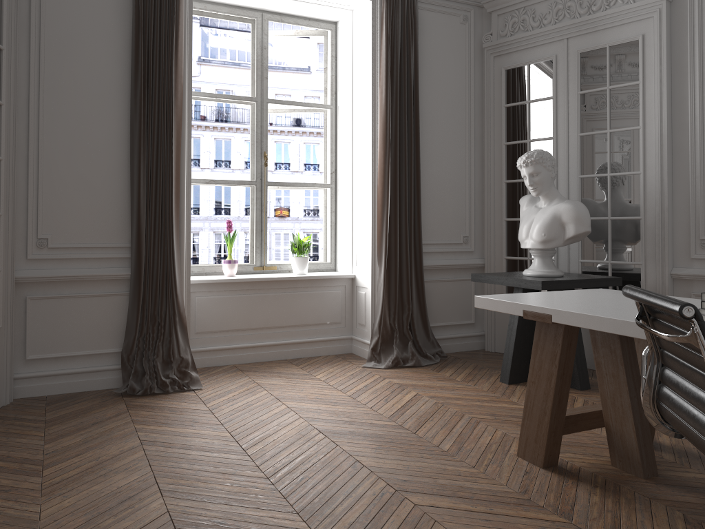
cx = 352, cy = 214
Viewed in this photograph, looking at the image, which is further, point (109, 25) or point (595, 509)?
point (109, 25)

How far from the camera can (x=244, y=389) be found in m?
4.12

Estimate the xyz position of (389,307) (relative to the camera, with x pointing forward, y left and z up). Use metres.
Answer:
(4.98, -0.30, -0.76)

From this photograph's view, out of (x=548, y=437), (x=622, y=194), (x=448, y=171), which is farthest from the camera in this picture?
(x=448, y=171)

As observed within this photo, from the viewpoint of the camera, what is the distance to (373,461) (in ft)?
9.33

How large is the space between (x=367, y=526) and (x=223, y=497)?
0.62m

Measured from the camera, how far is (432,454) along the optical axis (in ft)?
9.65

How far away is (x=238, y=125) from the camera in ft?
26.9

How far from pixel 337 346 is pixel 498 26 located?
316cm

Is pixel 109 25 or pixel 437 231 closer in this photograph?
pixel 109 25

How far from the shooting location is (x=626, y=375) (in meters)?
2.74

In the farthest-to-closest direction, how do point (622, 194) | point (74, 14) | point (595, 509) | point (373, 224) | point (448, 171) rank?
point (448, 171)
point (373, 224)
point (622, 194)
point (74, 14)
point (595, 509)

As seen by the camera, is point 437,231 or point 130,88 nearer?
point 130,88

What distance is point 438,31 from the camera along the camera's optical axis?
5.40 meters

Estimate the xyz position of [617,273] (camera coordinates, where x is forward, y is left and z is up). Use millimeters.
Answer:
(4592, -1998, -438)

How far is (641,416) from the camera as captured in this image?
2.72 metres

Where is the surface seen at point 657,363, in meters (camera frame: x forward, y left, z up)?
(1.80, -0.90, -0.44)

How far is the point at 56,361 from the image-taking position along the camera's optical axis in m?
4.02

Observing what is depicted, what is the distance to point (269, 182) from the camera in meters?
5.37

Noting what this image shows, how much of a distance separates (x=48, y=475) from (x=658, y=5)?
4.74 meters

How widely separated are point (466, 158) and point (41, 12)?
3.52 m

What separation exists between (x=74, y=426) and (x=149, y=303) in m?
1.01

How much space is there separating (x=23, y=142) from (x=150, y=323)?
1.44 metres
